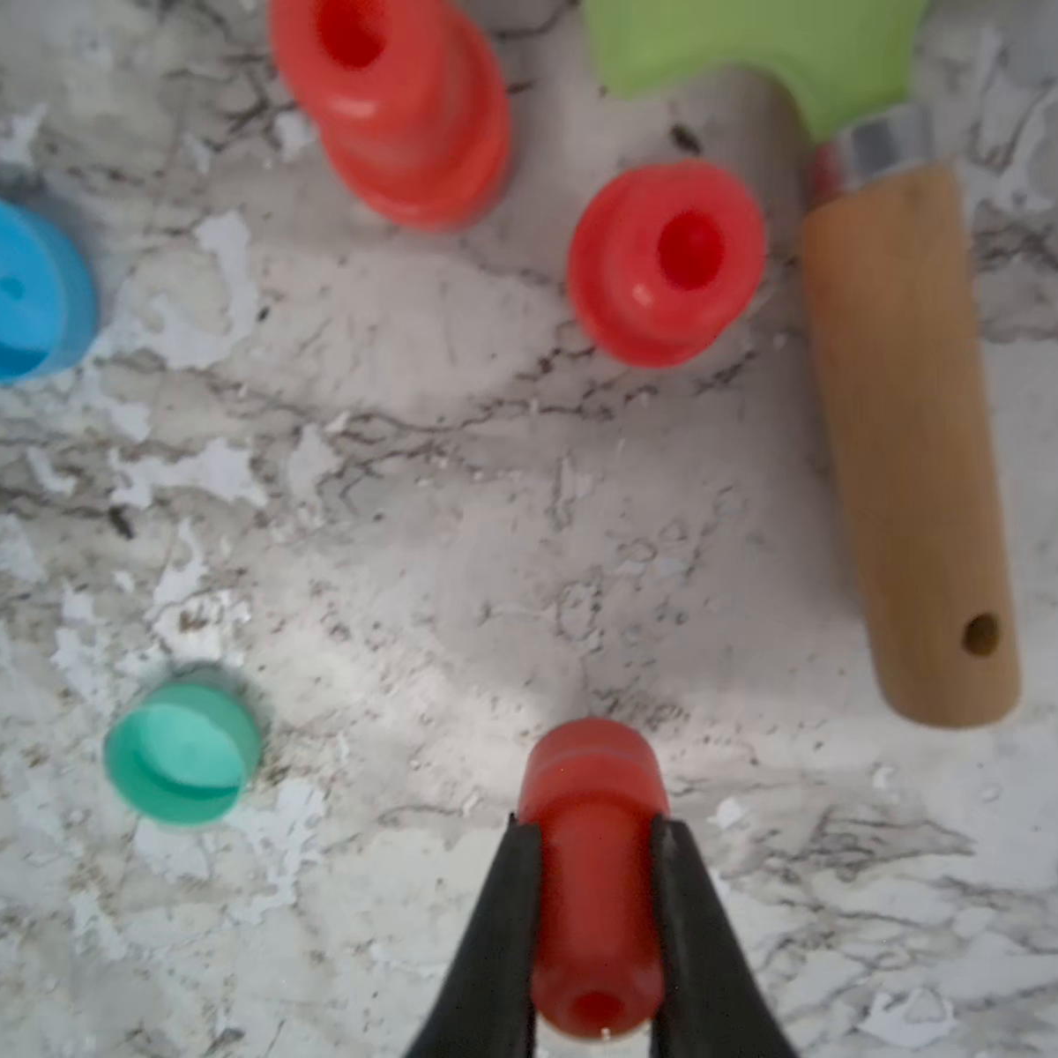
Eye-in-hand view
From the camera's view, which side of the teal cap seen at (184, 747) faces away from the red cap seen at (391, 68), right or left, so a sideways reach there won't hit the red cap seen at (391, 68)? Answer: left
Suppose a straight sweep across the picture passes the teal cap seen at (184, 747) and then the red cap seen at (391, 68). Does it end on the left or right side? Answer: right
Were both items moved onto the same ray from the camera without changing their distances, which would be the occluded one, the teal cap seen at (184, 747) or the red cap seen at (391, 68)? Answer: the teal cap
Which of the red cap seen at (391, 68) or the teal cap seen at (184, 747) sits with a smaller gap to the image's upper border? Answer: the red cap
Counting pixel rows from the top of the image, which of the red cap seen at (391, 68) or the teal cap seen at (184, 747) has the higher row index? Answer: the teal cap
